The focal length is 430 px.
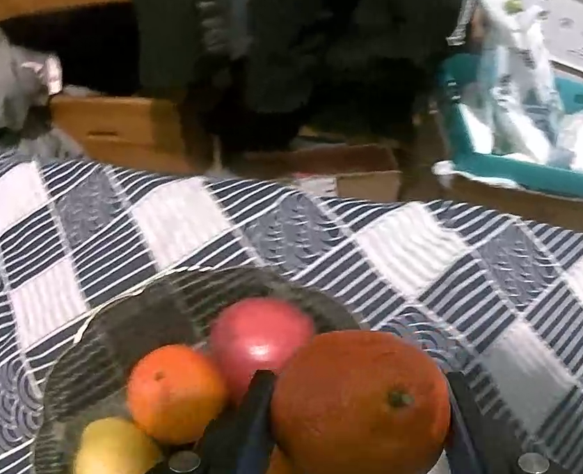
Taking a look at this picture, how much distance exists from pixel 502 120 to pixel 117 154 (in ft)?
2.482

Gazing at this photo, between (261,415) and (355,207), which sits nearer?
(261,415)

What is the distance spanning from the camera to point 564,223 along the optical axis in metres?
0.555

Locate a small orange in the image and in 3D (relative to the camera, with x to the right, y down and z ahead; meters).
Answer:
(174,393), at (-0.074, 0.093, 0.240)

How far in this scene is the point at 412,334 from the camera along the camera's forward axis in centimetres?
30.3

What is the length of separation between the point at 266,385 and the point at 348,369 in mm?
28

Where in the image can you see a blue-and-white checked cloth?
(429, 247)

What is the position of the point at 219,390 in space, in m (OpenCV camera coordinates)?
(-0.047, 0.093, 0.251)

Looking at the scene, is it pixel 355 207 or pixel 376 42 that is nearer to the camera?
pixel 355 207

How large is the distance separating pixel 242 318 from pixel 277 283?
0.166 ft

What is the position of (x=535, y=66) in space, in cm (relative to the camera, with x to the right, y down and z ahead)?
(31.7, -23.9, 47.4)

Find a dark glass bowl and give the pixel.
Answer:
(94, 330)

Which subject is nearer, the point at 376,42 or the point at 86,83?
the point at 376,42

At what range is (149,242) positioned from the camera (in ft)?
1.188

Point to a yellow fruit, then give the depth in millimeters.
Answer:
(115, 452), 213 millimeters

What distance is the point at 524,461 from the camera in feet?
0.221

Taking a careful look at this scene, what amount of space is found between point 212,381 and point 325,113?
2.366 feet

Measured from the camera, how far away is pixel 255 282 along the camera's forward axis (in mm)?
304

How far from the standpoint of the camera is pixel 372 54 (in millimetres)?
597

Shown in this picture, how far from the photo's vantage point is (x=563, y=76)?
0.672 meters

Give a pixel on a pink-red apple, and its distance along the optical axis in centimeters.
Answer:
[257,334], 24.9 centimeters

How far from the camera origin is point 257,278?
0.302 m
